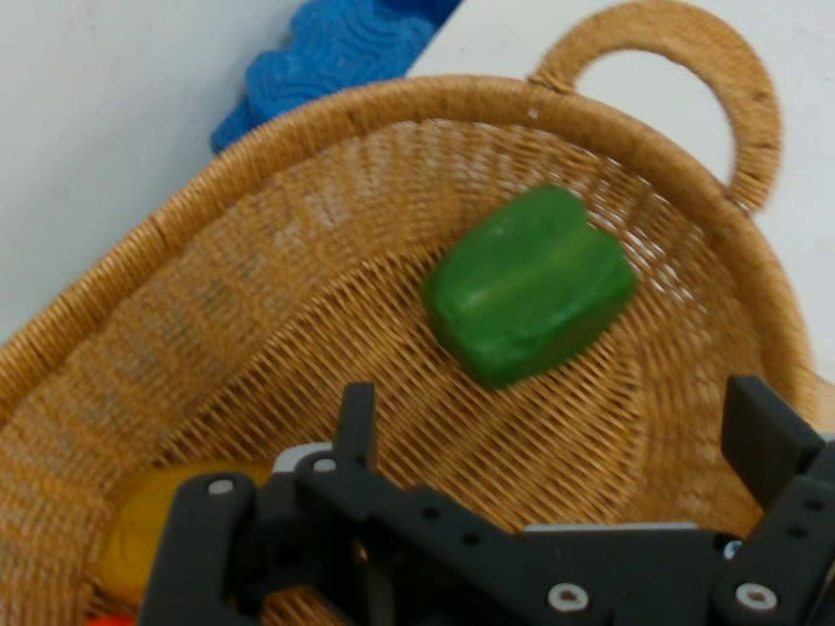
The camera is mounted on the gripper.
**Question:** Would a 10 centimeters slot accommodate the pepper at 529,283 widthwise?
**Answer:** yep

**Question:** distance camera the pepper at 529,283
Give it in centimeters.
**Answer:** About 29.9 centimeters from the camera.

